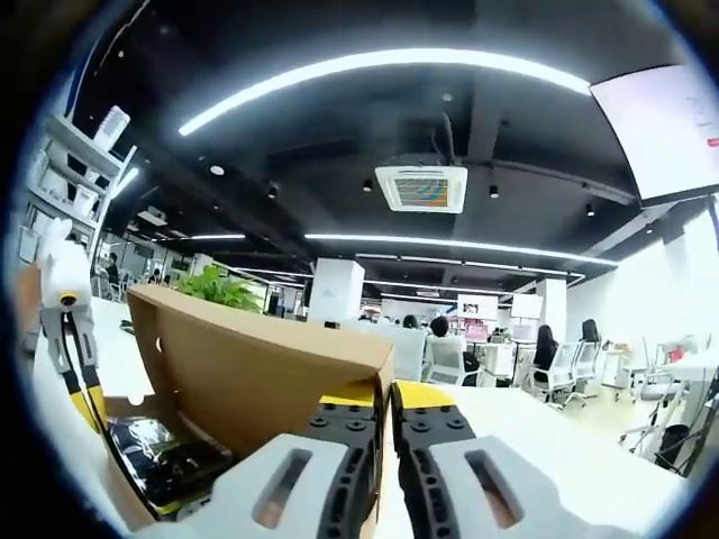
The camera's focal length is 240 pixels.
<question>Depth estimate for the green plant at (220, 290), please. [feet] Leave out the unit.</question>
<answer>2.1</answer>
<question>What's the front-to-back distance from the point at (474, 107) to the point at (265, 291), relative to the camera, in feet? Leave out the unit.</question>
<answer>11.1</answer>
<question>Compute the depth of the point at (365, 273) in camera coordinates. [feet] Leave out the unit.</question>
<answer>18.7</answer>
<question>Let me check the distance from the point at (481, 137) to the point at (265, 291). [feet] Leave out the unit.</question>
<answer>16.7</answer>
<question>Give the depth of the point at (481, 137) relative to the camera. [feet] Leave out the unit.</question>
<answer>6.3</answer>
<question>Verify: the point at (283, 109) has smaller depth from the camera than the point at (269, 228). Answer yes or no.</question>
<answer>Yes.</answer>
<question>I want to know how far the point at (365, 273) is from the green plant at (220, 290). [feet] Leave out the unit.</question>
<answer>16.6</answer>
